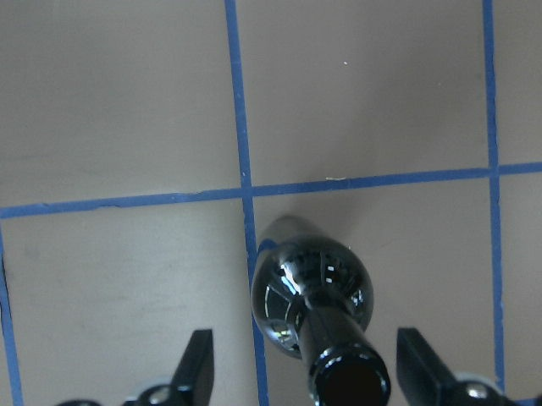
Is my end effector aligned on the bottle at column 311, row 283 inside 25mm? Yes or no? yes
If the gripper moves 100mm in the direction it points, is it still short of the bottle at column 311, row 283, or not? Yes or no? no
